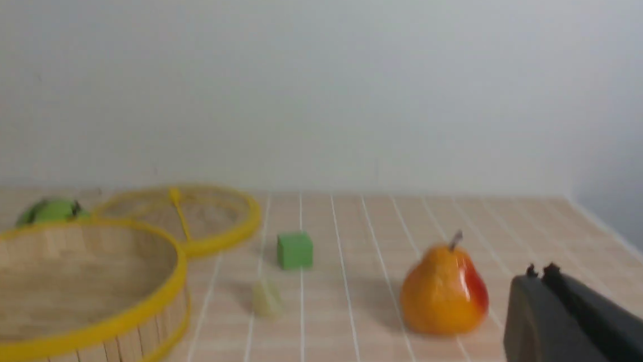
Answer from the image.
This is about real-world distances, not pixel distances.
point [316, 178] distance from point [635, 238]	546 millimetres
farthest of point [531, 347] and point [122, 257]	point [122, 257]
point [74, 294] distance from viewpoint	486 millimetres
